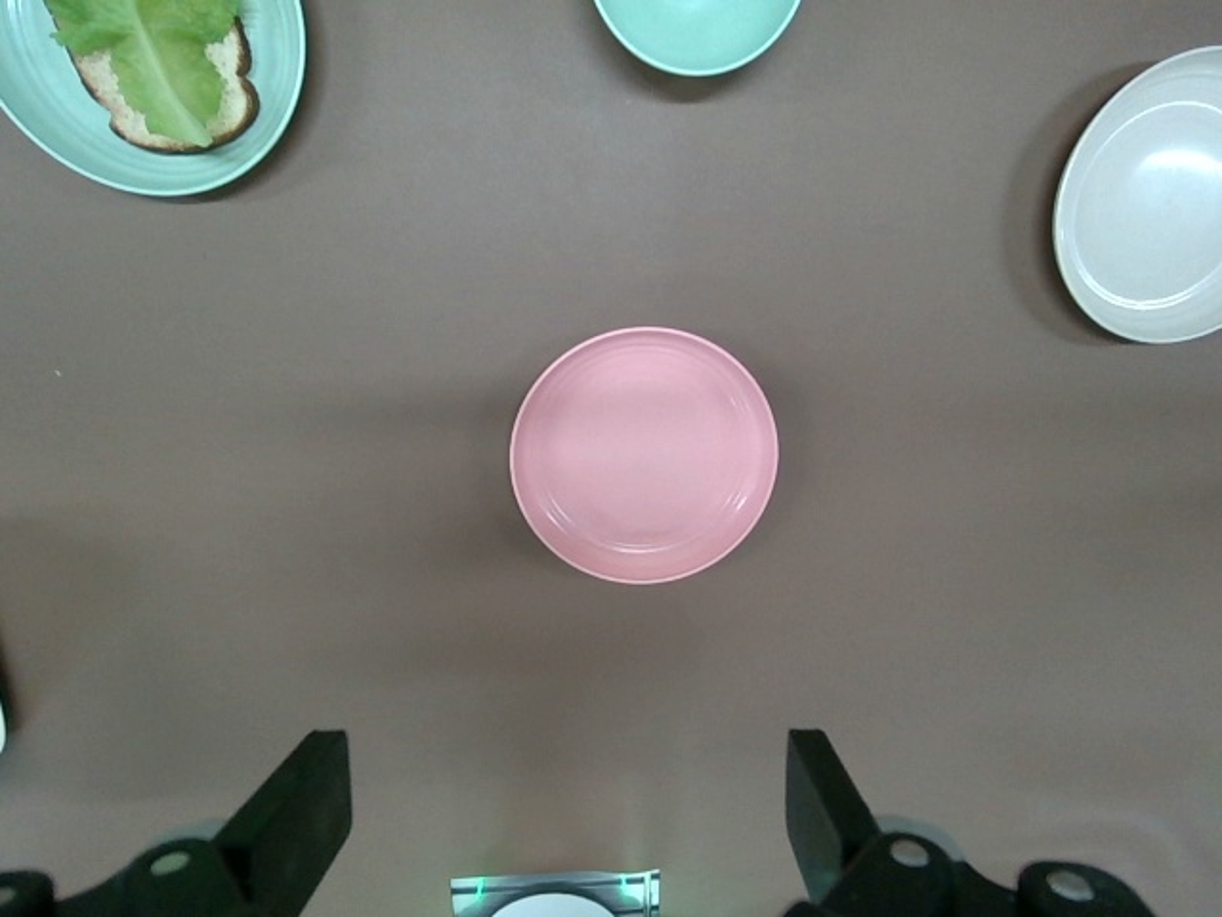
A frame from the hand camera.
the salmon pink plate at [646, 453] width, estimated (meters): 0.20
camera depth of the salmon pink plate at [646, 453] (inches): 22
